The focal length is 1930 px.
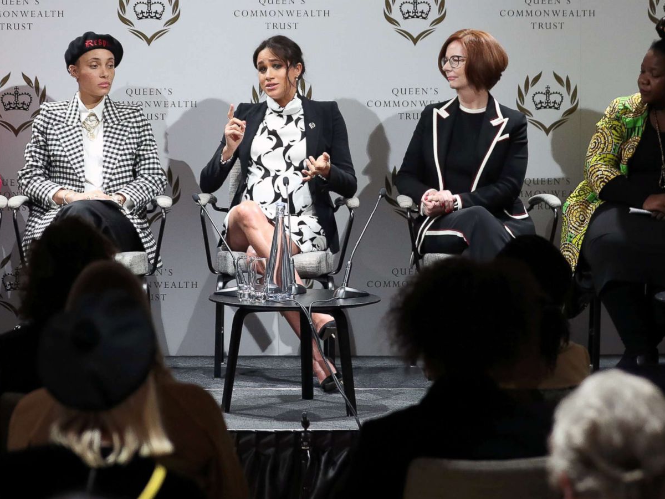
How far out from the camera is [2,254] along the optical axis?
9972 mm

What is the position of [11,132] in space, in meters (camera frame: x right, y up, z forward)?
(-1.65, 0.60, 9.90)

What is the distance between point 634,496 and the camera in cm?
204

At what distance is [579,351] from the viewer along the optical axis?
4.23m

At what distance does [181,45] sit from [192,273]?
1184mm

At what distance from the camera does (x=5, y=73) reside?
386 inches

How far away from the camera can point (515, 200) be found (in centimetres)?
865

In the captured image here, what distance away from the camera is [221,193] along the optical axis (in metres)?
10.1

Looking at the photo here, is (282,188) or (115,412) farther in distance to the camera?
(282,188)

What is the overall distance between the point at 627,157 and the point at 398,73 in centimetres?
162

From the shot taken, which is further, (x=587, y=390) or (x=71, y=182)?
(x=71, y=182)

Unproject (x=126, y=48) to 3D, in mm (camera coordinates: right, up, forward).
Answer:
(-1051, 1023, 9799)

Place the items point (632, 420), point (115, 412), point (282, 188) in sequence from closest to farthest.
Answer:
point (632, 420), point (115, 412), point (282, 188)

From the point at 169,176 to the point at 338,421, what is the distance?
3224mm

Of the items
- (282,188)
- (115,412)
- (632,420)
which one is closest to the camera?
(632,420)

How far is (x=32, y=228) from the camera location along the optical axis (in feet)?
28.5

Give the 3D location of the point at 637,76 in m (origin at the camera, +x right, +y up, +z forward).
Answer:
(1.55, 0.88, 9.87)

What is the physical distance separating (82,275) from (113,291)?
0.39 m

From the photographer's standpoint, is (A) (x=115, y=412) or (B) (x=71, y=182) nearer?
(A) (x=115, y=412)

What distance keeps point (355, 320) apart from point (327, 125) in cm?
138

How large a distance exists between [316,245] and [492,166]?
87cm

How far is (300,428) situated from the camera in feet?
22.0

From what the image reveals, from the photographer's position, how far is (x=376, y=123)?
32.6 ft
